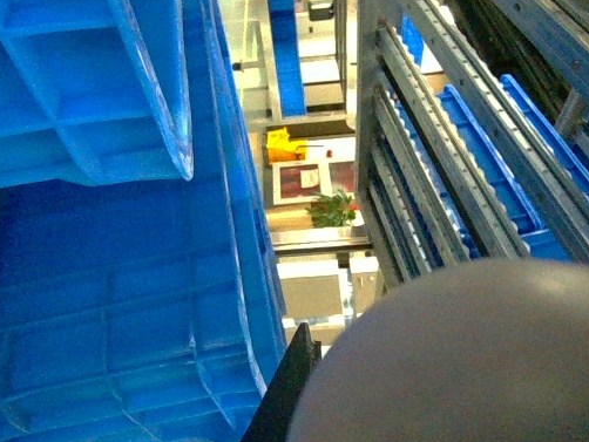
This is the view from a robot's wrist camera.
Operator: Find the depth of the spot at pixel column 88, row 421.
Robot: It's about 26.0 centimetres away.
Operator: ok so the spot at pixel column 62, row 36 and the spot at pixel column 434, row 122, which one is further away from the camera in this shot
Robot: The spot at pixel column 434, row 122.
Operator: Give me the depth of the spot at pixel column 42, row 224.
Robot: I'd say 30.5 centimetres.
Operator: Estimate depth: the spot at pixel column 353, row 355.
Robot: That's 7.3 centimetres.
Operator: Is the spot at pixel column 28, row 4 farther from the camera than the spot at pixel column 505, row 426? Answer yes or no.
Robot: yes
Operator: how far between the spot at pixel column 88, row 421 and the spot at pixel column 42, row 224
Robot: 12.8 centimetres or so.
